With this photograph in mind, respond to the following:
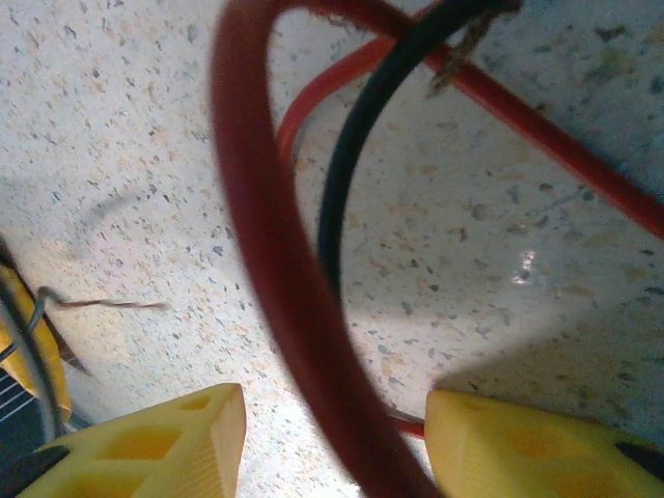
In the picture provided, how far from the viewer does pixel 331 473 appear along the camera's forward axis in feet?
0.474

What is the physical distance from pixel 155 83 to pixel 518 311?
0.294ft

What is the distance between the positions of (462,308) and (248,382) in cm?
9.7

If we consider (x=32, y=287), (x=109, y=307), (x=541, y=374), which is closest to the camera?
(x=541, y=374)

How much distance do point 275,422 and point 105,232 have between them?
0.096m

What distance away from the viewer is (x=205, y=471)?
6.9 centimetres

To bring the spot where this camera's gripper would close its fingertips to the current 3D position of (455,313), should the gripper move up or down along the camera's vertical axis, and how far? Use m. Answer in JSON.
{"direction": "up", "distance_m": 0.023}

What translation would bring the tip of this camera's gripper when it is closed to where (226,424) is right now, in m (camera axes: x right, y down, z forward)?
(-0.022, -0.001, -0.013)

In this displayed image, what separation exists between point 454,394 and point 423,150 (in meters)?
0.051

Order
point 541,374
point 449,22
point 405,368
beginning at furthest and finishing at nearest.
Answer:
1. point 405,368
2. point 541,374
3. point 449,22

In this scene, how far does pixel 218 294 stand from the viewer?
0.410 ft

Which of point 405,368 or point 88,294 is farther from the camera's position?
point 88,294

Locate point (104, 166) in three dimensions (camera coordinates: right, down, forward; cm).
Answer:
(-7.2, -2.7, 12.6)

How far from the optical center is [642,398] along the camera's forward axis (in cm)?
6.3

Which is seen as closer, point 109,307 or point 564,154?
point 564,154

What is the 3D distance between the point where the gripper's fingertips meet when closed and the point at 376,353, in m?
0.014

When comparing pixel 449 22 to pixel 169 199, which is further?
pixel 169 199

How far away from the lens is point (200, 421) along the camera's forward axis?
2.81 inches

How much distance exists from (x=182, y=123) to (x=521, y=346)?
0.085m

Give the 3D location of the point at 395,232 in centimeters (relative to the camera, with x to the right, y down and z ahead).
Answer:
(1.1, -0.4, 7.4)

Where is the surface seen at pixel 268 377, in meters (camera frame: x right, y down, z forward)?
(-0.022, 0.041, 0.135)

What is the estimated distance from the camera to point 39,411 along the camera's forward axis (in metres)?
0.658

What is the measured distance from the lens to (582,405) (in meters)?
0.069

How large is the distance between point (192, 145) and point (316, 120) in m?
0.039

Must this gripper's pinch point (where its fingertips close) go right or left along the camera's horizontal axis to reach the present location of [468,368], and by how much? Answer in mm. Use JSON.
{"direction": "right", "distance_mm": 25}

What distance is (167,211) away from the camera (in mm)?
117

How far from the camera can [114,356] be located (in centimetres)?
24.1
